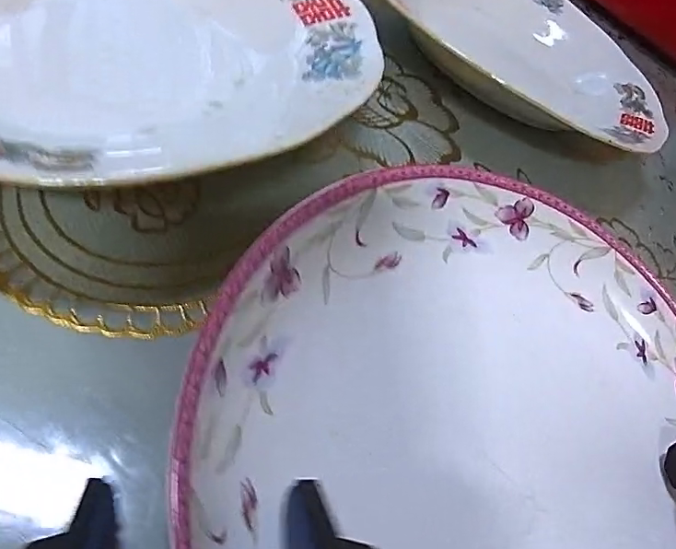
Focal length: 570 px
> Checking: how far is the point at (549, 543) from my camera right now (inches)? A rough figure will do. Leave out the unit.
6
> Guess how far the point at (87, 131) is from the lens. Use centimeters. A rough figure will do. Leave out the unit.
16
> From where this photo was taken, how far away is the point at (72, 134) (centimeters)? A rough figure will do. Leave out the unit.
16
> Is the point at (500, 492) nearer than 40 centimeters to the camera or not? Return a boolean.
true
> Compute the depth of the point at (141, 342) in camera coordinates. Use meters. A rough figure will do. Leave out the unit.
0.14
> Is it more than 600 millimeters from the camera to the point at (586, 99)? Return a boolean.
false
